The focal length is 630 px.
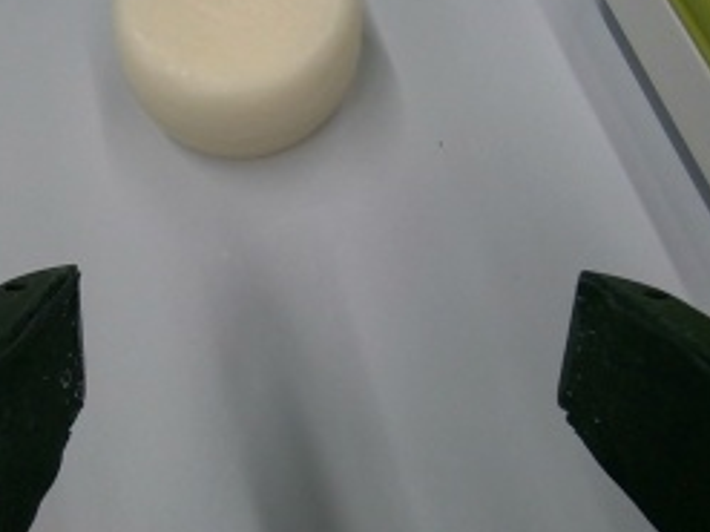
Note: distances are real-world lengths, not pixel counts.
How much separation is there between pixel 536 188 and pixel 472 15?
0.059 m

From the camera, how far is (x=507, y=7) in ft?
0.656

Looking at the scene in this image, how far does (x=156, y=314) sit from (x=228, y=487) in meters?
0.048

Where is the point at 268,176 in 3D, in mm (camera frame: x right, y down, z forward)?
(-25, -25, 176)

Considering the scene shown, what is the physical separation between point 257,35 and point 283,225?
0.168 feet

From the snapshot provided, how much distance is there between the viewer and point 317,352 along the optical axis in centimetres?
16.3

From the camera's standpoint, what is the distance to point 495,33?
7.75 inches

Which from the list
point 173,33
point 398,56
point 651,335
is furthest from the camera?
point 398,56

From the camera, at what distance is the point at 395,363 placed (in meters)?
0.164

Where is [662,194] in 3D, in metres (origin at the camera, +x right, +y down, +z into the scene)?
(0.083, -0.020, 0.185)

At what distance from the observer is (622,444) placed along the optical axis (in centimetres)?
8.5

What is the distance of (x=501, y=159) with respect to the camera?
18.4 cm

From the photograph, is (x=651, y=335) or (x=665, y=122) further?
(x=665, y=122)

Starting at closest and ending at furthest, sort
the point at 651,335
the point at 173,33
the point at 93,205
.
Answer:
the point at 651,335, the point at 173,33, the point at 93,205

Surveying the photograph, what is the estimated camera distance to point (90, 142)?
17.4 cm

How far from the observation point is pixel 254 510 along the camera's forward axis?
15.0cm

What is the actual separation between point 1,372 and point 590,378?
0.072m

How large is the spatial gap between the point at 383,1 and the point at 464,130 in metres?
0.051

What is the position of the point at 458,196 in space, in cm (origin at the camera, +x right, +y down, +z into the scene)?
(2.8, -1.9, 18.0)

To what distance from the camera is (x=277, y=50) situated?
146 mm

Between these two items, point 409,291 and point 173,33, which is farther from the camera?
point 409,291

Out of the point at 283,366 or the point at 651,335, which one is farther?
the point at 283,366

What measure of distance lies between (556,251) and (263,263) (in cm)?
7.9
